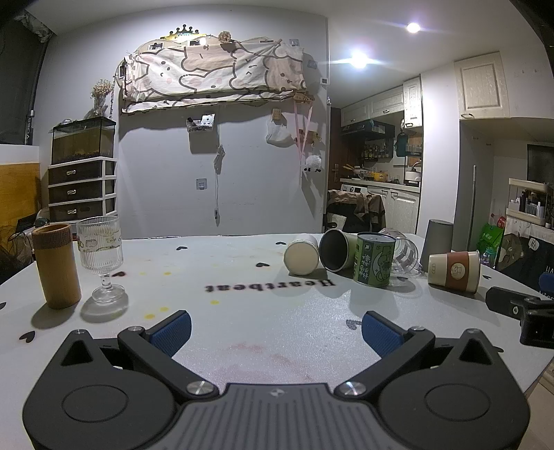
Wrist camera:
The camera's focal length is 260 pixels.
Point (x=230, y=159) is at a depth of 1.23 m.
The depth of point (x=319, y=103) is 1.22 m.
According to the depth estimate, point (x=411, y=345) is 0.08 m from the camera.
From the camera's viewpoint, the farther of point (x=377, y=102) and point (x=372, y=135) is point (x=372, y=135).
